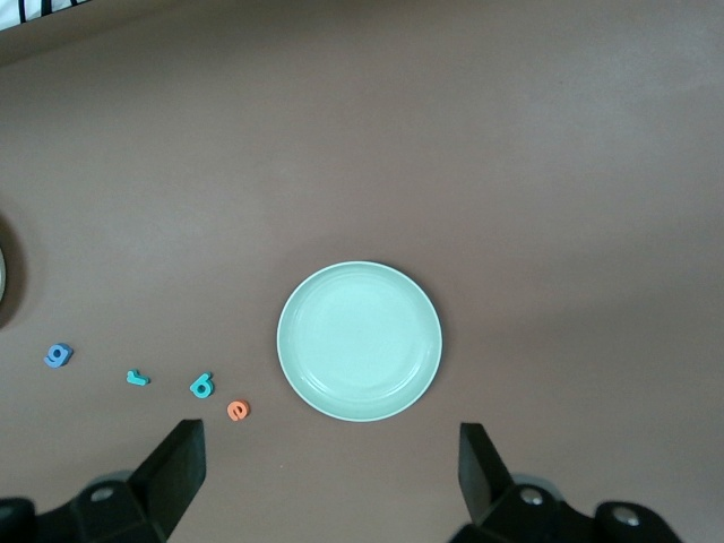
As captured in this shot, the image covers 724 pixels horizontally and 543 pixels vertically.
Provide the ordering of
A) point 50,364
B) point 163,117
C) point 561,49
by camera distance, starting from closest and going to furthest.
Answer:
1. point 561,49
2. point 163,117
3. point 50,364

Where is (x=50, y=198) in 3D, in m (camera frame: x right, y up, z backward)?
(-0.401, 0.095, -0.552)

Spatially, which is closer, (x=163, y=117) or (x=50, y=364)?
(x=163, y=117)

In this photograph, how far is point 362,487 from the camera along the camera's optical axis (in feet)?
1.879

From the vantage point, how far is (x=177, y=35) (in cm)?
52.0

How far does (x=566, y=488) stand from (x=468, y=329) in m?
0.243

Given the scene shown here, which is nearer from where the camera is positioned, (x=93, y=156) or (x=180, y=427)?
(x=180, y=427)

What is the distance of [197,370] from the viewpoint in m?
0.568

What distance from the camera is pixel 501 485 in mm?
113

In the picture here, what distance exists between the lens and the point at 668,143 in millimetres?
500

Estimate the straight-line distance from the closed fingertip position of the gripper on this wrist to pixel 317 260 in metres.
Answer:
0.387

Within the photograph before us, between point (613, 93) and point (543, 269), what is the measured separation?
0.709ft

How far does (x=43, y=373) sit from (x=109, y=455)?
0.461 ft

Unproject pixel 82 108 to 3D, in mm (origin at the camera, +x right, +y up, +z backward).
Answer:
(-350, 205, -536)

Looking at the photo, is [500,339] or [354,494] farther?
[354,494]

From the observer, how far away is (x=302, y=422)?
0.567m

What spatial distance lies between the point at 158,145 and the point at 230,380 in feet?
1.014

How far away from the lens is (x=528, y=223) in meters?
0.520

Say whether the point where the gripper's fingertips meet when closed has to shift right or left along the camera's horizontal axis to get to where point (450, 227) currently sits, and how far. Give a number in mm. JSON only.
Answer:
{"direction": "right", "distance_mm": 114}

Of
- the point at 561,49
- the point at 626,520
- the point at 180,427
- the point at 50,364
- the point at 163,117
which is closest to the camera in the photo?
the point at 626,520

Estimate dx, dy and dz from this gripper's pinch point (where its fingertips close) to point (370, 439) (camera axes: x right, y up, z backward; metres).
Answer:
(0.018, -0.155, -0.400)

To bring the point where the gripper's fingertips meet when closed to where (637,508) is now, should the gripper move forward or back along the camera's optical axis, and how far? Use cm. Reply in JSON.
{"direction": "back", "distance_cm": 6.6}

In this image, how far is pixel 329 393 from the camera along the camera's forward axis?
0.552m

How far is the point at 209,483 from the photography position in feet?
1.924

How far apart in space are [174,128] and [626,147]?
537 mm

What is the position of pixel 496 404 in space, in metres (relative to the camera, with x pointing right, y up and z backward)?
(0.165, -0.165, -0.548)

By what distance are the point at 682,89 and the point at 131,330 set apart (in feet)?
2.384
